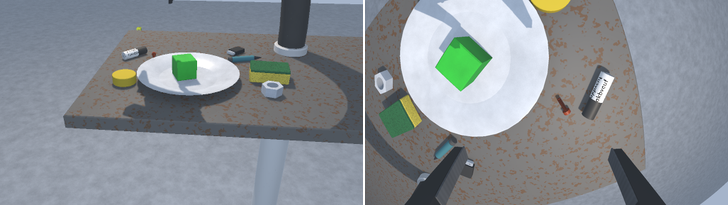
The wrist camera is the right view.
the marker at column 445, row 148 from gripper fingertips (cm) = 25.7
the block at column 462, row 62 vs the plug at column 468, row 169 closer to fingers = block
fingertips → the plate at column 497, row 81 (cm) = 16.8
gripper advance to level with the bolt at column 564, row 108 (cm) = 15.3
